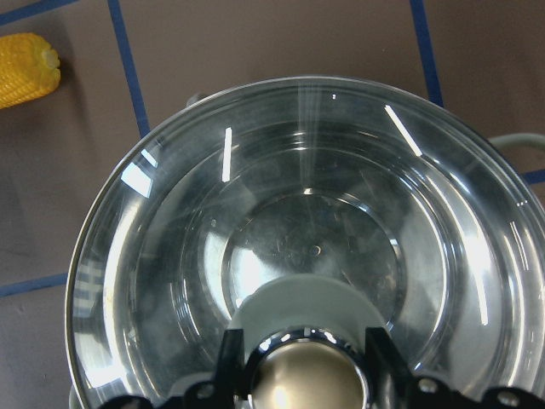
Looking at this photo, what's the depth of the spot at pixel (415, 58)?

Roughly 12.1 inches from the viewpoint.

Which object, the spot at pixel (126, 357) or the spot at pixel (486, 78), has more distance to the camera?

Looks like the spot at pixel (486, 78).

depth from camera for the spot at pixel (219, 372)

Approximately 4.8 inches.

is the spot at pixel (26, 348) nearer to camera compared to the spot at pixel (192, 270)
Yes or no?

No.

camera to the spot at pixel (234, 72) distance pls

I'd say 12.8 inches.

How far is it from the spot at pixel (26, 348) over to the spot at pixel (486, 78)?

Roughly 18.2 inches.

